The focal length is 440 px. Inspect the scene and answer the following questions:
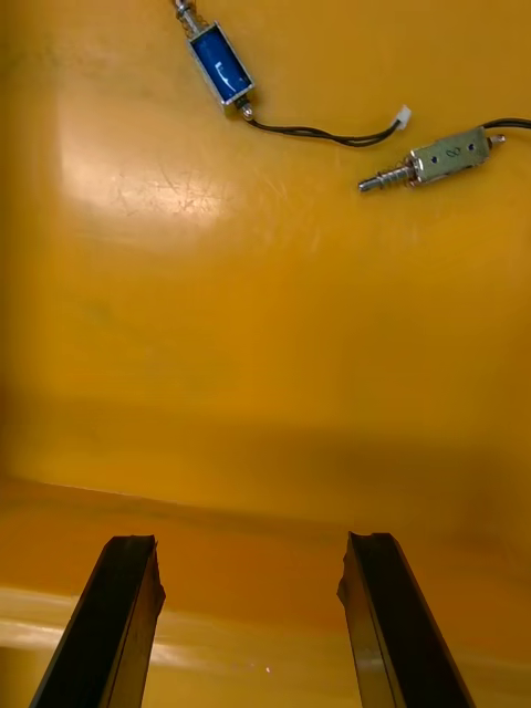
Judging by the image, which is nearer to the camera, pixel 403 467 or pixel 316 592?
pixel 316 592

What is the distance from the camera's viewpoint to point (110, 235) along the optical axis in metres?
0.206

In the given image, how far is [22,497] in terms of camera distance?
0.227 metres

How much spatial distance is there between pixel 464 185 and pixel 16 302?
22.0 centimetres

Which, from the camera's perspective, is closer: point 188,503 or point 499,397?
point 499,397

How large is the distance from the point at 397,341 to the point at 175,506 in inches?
5.69

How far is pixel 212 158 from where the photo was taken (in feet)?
0.643

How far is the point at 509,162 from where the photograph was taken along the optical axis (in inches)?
7.46

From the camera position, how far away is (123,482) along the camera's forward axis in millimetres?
234

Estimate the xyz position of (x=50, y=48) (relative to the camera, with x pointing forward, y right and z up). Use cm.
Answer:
(18.9, -9.0, 13.0)

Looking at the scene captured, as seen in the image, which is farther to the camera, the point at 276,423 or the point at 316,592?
the point at 276,423

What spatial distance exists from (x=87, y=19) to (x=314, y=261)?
14.4cm

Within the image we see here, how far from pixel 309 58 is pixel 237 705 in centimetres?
35.4

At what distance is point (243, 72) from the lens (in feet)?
0.577

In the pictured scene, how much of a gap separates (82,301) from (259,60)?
0.137m

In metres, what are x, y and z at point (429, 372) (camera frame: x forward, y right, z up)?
(0.212, 0.085, -0.014)

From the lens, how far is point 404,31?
0.181 m

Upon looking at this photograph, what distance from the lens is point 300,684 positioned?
17.6cm

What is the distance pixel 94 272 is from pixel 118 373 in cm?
5.1

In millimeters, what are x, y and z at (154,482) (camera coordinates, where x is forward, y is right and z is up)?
(233, -54, -75)

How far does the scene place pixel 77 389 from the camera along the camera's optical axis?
0.734 feet
